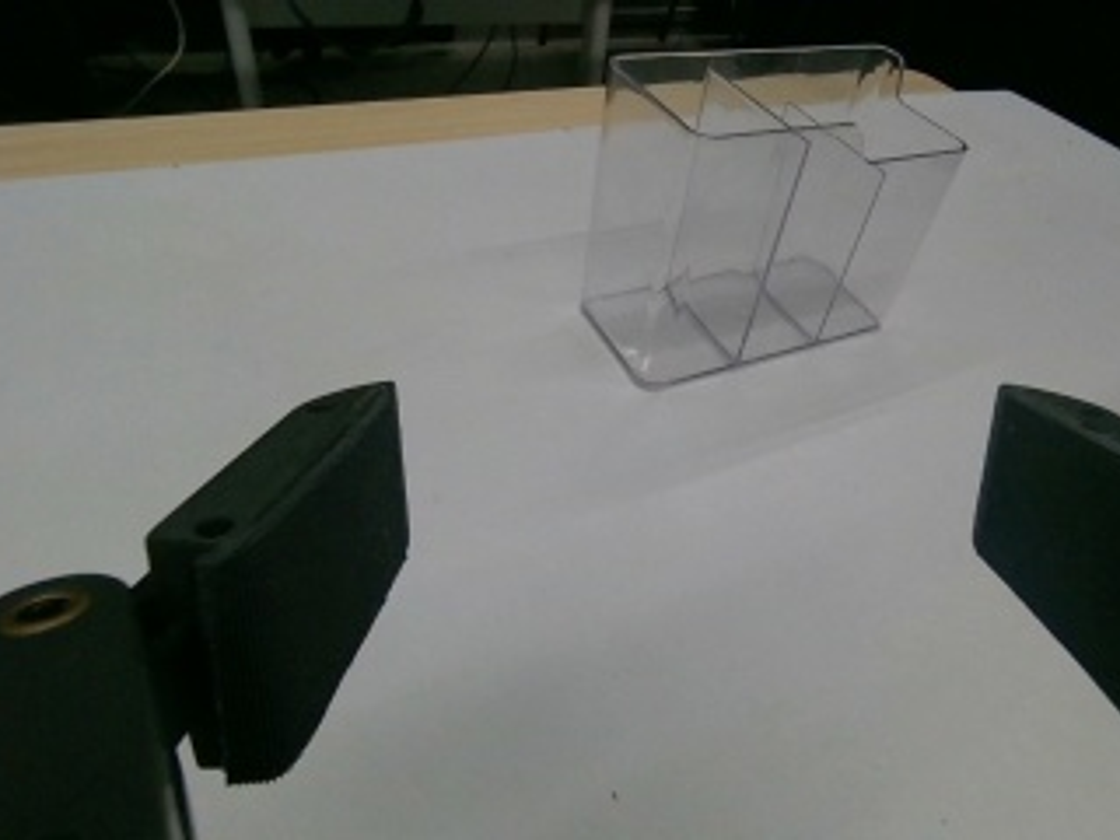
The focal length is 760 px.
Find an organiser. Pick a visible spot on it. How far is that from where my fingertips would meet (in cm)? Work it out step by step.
Where the fingertips would meet: pixel (712, 434), depth ≈ 11.2 cm
Organiser: pixel (761, 211), depth ≈ 25.2 cm
Forward = object depth − fingertip depth = 25.2 − 11.2 = 14.0 cm
Right of the fingertips ≈ 2.9 cm
Down from the fingertips ≈ -7.1 cm
Distance = √(forward² + right² + down²) = √(14.0² + 2.9² + (-7.1)²) = 16.0 cm
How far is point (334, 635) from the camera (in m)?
0.081
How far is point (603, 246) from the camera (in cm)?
28.5
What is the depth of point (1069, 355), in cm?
34.9
